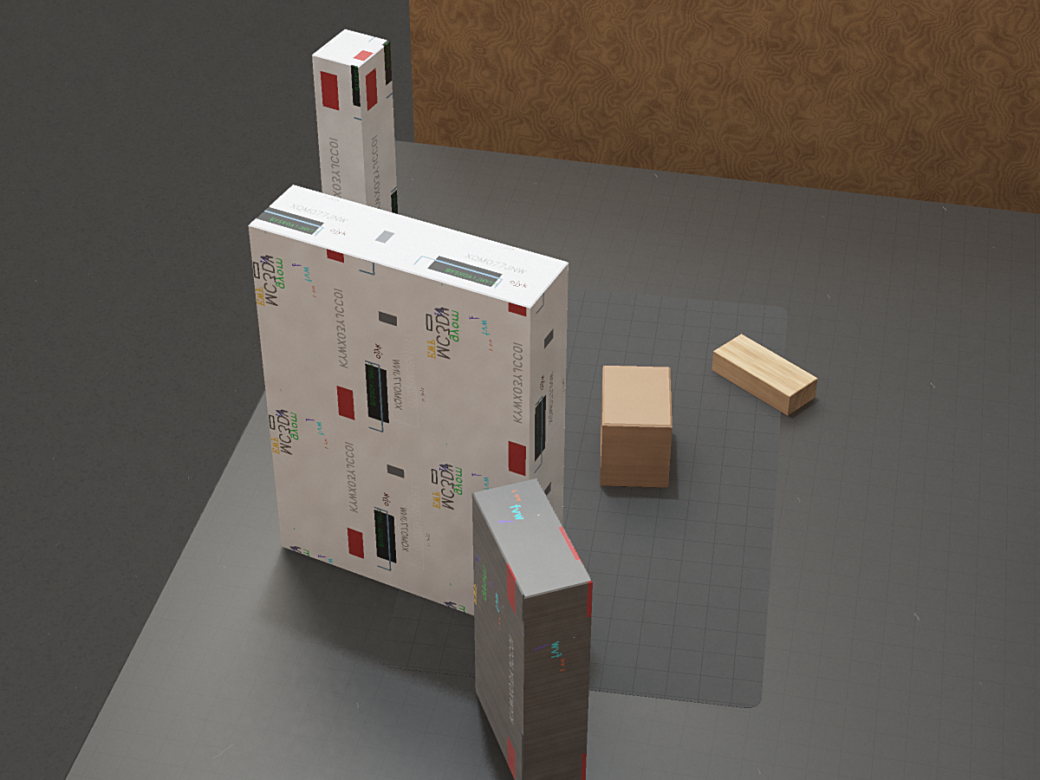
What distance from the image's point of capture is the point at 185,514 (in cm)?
223.0

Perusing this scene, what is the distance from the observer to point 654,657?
4.002 ft

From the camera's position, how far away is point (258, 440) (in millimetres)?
1390

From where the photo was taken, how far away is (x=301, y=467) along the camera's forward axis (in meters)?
1.242

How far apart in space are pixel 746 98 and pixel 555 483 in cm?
66.9

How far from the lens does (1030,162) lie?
67.98 inches

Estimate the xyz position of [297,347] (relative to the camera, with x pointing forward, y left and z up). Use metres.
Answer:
(1.177, 0.139, 0.027)

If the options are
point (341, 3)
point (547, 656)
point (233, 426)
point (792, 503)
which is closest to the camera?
point (547, 656)

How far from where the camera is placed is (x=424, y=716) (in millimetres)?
1180

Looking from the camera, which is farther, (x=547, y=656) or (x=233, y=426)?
(x=233, y=426)

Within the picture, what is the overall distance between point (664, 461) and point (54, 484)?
3.777 ft

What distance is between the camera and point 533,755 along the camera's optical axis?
3.630ft

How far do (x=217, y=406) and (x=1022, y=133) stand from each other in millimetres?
1107

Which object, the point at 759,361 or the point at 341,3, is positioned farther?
the point at 341,3

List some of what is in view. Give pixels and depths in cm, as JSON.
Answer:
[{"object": "block", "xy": [764, 374], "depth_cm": 142.1}]

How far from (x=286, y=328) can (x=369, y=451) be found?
0.096m

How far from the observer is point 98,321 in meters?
2.531

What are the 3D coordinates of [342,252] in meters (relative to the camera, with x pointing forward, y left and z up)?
(1.113, 0.105, 0.081)
